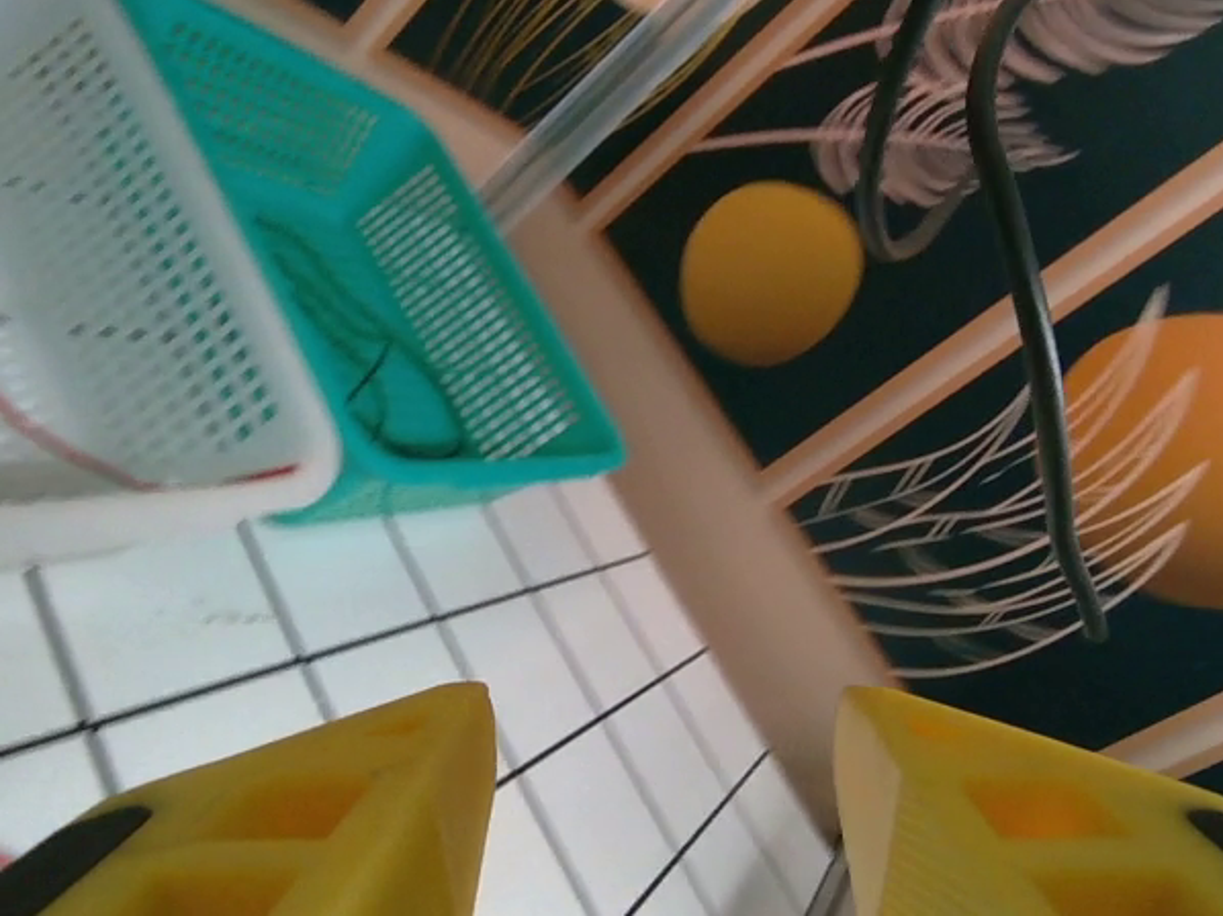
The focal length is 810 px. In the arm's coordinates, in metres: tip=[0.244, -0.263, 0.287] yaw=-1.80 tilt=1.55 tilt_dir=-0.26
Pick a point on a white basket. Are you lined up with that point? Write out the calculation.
White basket: at (160, 405)
Where the gripper would land if lowered straight down: below the picture
Gap right in the picture ≈ -0.086 m
Gap up in the picture ≈ 0.258 m
Picture right, in the arm's axes = (cos(yaw), sin(yaw)) = (cos(-1.80), sin(-1.80)) = (-0.227, -0.974)
Picture up, in the arm's axes = (-sin(yaw), cos(yaw)) = (0.974, -0.227)
Move = gap right × picture right + gap up × picture up = -0.086 × (-0.227, -0.974) + 0.258 × (0.974, -0.227) = (0.271, 0.025) m
New position = tip + move = (0.244, -0.263) + (0.271, 0.025) = (0.515, -0.238) m
Length of the move = √(0.271² + 0.025²) = 0.272 m
Lined up (within 0.02 m)? 0.272 ≥ 0.02, so no
